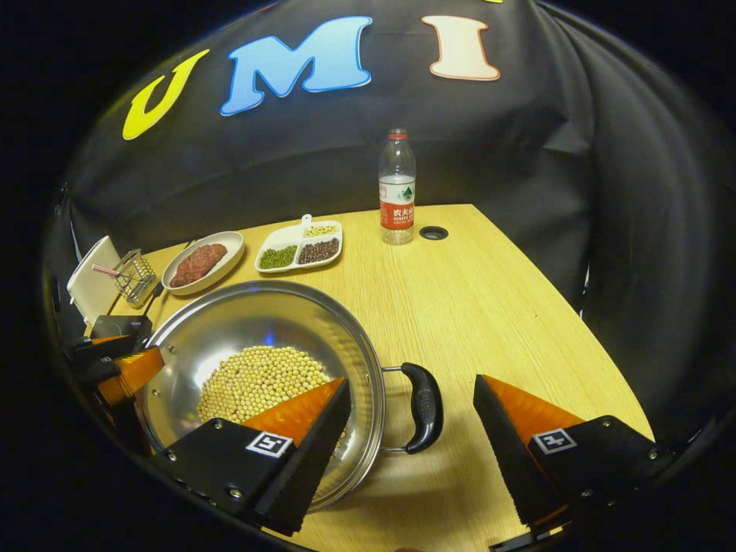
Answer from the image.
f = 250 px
Who's farther from the camera here, the spot at [473, 353] or the spot at [435, 280]? spot at [435, 280]
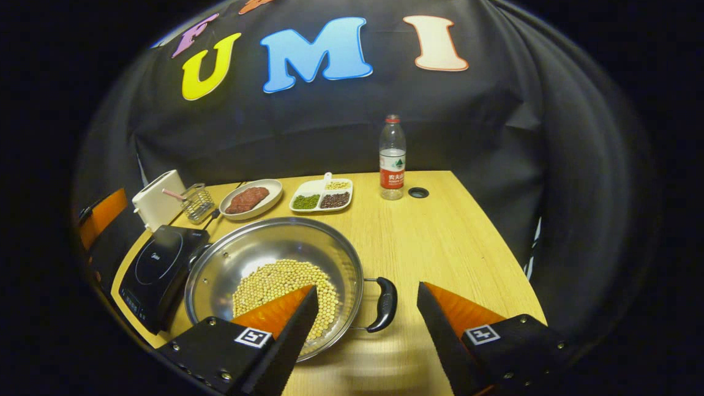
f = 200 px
Who's farther from the camera here, the spot at [251, 132] or the divided dish at [321, 196]? spot at [251, 132]
